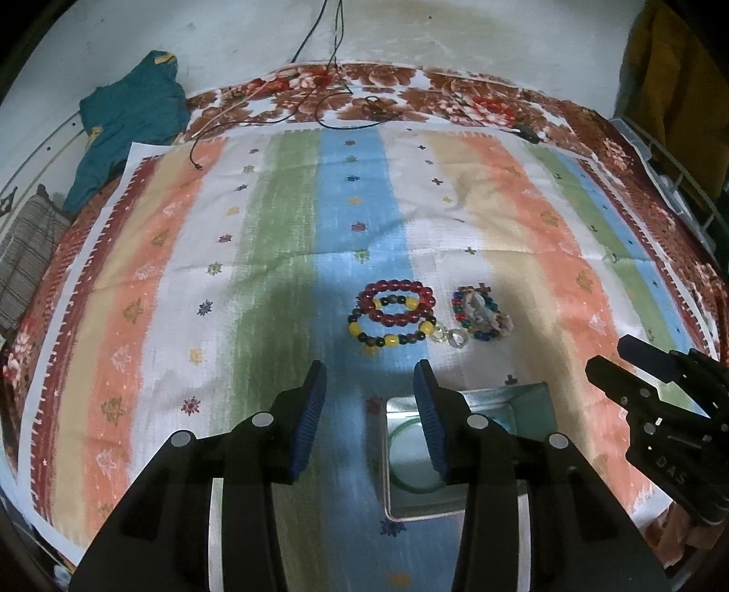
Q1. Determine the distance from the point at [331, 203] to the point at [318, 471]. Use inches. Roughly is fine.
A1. 13

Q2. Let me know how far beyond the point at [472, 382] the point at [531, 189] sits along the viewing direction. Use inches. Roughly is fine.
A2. 7

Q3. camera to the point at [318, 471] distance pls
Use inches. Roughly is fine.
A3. 8

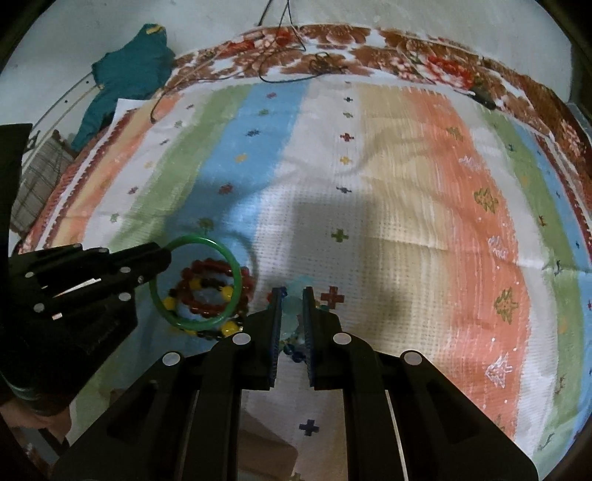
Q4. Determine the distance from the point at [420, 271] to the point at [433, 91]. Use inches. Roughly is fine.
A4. 17

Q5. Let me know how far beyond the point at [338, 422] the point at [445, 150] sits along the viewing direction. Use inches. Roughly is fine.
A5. 5

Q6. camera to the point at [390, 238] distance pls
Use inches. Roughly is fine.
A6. 8

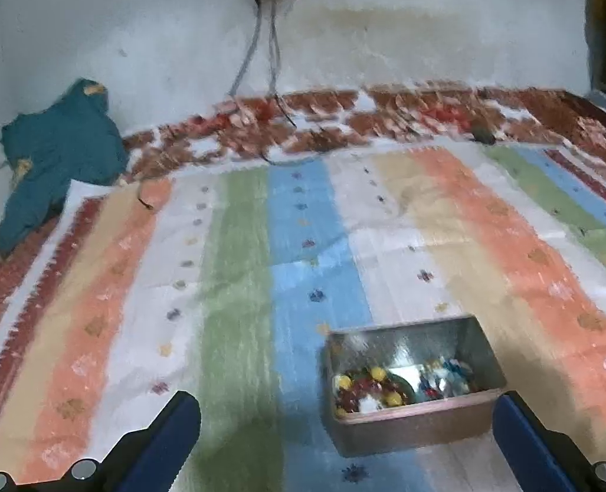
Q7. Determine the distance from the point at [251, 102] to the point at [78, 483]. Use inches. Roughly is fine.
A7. 43

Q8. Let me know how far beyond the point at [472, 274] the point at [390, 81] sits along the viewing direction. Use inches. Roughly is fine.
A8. 24

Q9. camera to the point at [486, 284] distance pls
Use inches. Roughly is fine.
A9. 16

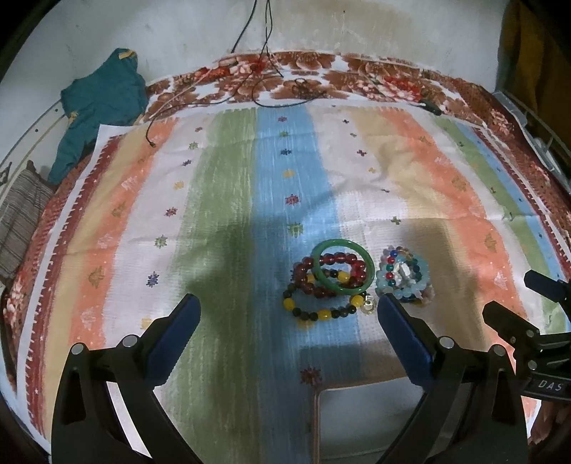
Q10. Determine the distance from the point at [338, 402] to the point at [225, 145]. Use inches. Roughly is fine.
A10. 17

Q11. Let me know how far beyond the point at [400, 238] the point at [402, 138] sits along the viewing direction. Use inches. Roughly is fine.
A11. 5

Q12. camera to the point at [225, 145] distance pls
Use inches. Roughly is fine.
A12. 15

